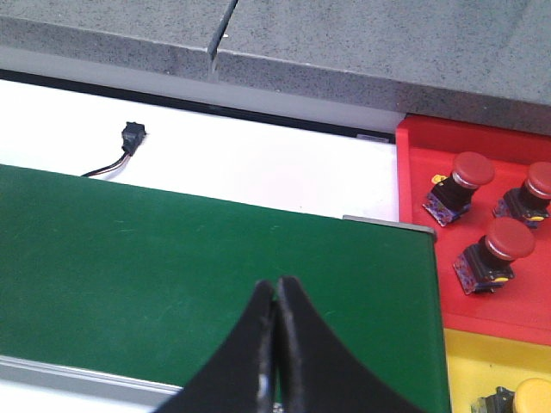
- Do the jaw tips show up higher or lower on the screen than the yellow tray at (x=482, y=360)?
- Higher.
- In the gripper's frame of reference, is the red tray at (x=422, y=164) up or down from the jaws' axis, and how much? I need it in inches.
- 2.7 in down.
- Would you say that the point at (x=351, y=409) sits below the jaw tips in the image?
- Yes.
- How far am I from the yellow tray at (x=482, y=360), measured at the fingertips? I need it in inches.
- 12.3 in.
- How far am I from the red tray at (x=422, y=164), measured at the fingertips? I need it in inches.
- 16.5 in.
